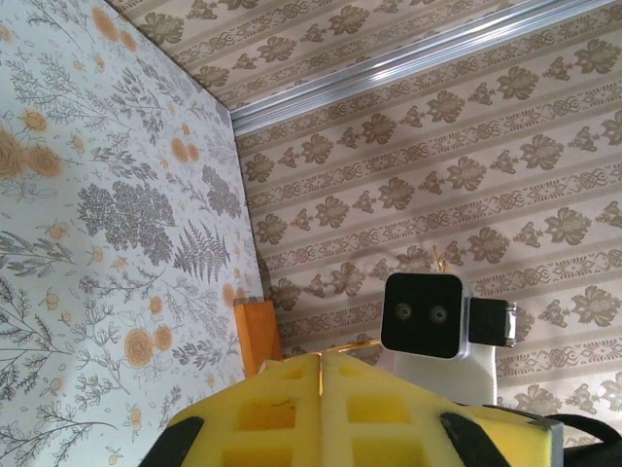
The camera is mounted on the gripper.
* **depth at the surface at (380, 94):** 78.7 centimeters
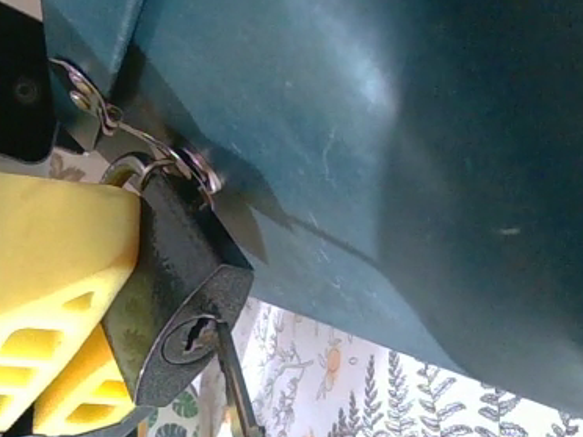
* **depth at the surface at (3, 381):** 11.6 centimeters
